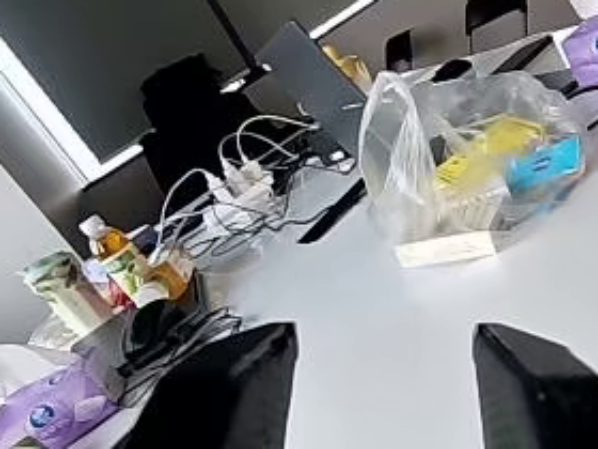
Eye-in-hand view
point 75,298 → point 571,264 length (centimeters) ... 77.8
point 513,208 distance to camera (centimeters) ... 51.5
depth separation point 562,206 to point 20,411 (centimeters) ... 18.4
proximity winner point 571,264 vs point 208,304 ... point 571,264
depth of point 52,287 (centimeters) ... 100.5
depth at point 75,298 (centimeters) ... 100.6
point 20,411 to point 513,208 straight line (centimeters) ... 52.9
